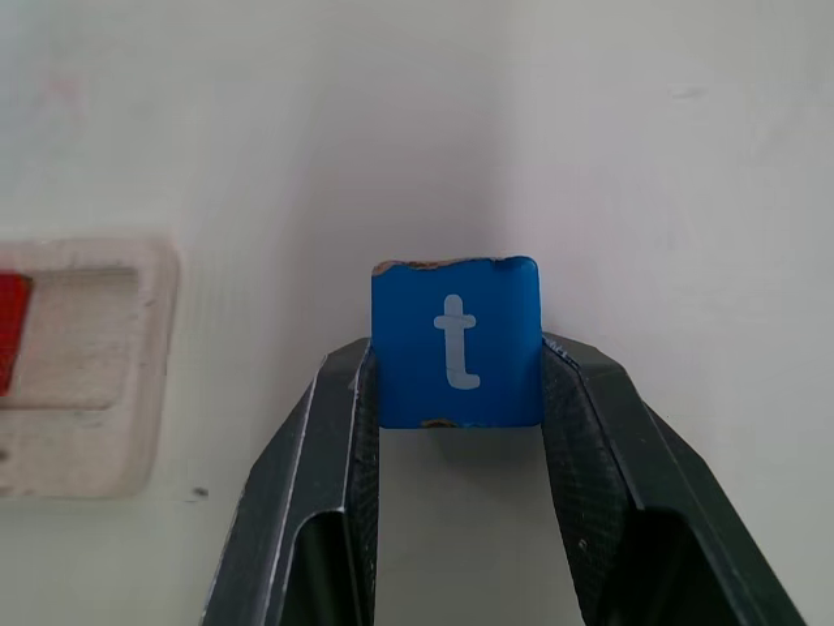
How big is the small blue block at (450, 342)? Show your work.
Physical span ~ 3.0 cm
Opposite edges: (373, 343), (541, 341)
Span in the image = sqrt((541 - 373)**2 + (343 - 341)**2) = 168 px
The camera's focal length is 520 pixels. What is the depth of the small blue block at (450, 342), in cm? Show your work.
Depth = focal length * physical span / span in the image = 520 * 3.0 / 168 = 9.3 cm
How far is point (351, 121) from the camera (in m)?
0.125
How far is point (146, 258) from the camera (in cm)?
12.0
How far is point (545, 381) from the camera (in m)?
0.090
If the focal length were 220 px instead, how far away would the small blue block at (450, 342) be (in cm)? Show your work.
Depth = focal length * physical span / span in the image = 220 * 3.0 / 168 = 3.9 cm
